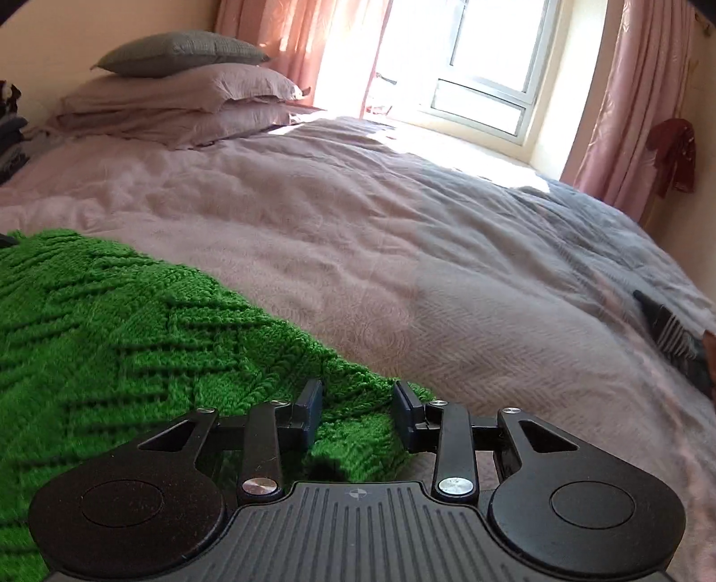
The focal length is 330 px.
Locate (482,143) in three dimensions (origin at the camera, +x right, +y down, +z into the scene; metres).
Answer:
(0.963, -1.268, 2.166)

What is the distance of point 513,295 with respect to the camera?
0.879ft

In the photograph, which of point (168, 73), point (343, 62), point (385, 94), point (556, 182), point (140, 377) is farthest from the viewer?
point (385, 94)

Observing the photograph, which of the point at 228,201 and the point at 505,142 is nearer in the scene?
the point at 228,201

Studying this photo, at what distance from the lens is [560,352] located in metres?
0.204

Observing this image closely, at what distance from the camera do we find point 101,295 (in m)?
0.140

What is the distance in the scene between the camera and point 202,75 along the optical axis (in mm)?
551

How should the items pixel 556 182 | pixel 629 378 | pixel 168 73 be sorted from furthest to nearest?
pixel 556 182 > pixel 168 73 > pixel 629 378

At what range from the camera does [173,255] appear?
249mm

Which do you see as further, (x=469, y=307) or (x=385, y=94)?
(x=385, y=94)

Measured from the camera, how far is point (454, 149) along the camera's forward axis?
1.001 metres

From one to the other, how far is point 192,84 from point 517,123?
7.772 ft

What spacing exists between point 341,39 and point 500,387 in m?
1.854

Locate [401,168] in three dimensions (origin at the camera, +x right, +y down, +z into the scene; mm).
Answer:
(95, -287, 623)

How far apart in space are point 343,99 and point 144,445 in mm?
1832

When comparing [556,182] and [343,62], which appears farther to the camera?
[343,62]

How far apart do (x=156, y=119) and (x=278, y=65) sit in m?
1.203

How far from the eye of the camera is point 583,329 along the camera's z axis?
244mm

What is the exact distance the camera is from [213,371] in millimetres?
127

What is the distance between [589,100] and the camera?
120.0 centimetres

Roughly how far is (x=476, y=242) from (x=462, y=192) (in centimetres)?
22.5

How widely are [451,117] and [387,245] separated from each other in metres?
2.398

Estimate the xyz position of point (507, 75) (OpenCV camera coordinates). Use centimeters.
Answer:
(112.1, -173.2, 181.5)
